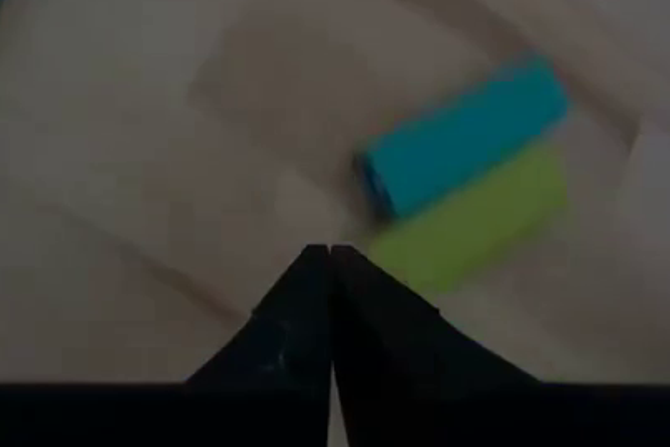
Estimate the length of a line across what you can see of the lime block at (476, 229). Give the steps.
Real span ~ 2.5 cm
Opposite edges: (455, 192), (493, 258)
Span in the image = sqrt((493 - 455)**2 + (258 - 192)**2) = 76 px
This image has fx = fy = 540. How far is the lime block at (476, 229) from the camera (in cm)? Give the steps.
Distance from the camera = focal length * real span / span in the image = 540 * 2.5 / 76 = 17.8 cm
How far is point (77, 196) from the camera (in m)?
0.16
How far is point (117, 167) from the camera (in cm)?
16.1
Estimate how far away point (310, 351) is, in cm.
6.2
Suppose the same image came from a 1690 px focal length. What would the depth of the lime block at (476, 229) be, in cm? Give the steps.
Distance from the camera = focal length * real span / span in the image = 1690 * 2.5 / 76 = 55.6 cm
